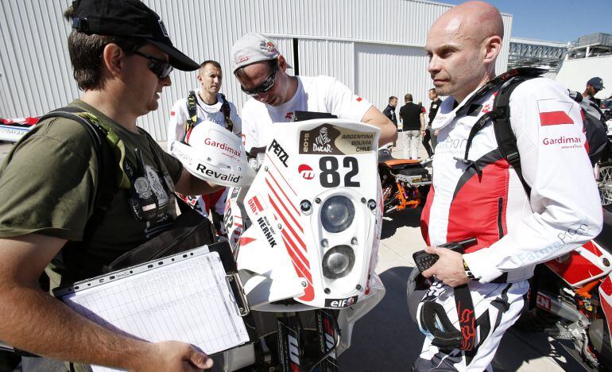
Question: At what distance from the camera does the man wearing white cap at (291, 93) appear (cm)?
Answer: 156 cm

Question: Using depth, how far is the white cap with logo at (253, 50) from the white helmet at (214, 156) (cm)?
Answer: 47 cm

